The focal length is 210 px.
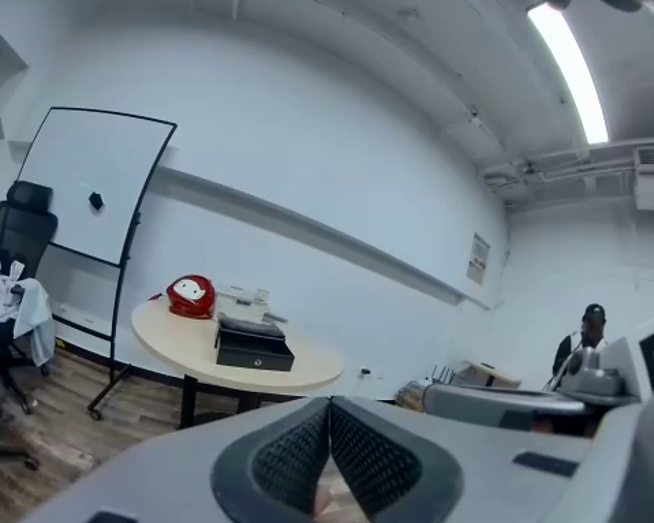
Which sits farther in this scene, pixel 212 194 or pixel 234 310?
pixel 212 194

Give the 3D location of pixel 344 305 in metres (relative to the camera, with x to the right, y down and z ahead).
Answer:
(0.146, 0.355, 1.642)

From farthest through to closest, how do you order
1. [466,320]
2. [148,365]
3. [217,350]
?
[466,320]
[148,365]
[217,350]

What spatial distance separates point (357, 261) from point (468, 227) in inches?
58.55

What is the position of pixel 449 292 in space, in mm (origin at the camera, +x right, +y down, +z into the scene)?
(1423, 332, 2157)

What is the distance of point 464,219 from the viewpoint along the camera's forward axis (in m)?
2.072

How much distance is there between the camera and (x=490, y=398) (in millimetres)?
84

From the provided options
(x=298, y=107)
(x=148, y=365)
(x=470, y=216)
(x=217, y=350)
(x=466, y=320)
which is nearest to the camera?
(x=217, y=350)

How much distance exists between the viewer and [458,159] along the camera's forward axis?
2.071 metres

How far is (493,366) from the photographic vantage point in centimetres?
212.0

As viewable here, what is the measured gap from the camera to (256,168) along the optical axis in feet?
4.203

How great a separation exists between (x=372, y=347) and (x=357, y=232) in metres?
1.031

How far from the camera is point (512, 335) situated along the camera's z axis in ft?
6.793

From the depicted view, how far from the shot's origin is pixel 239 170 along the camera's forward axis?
48.89 inches

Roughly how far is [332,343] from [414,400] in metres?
1.139

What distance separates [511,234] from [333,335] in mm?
3031

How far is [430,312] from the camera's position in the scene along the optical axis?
2028mm

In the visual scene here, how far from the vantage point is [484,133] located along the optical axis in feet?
5.703

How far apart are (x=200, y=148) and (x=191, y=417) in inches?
62.92

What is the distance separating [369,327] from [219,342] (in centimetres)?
142.5

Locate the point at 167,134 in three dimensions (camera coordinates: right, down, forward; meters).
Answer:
(-0.921, -0.779, 0.956)

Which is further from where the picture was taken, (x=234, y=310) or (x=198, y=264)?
(x=198, y=264)
